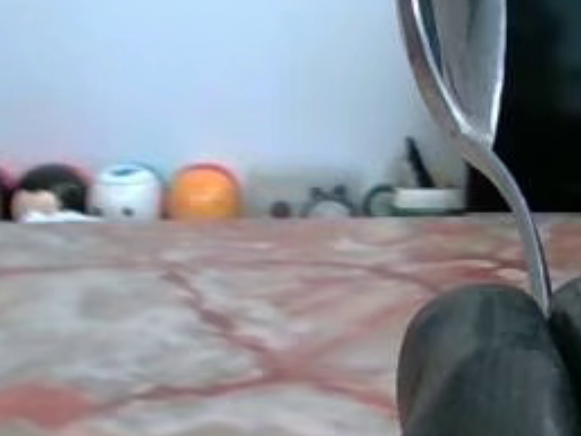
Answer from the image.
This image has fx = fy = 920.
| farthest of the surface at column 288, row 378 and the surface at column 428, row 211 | surface at column 428, row 211 |
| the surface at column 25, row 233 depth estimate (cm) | 86 |
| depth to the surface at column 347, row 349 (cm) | 51 |
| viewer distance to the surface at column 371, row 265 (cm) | 68 |
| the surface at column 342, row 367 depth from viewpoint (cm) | 49 |
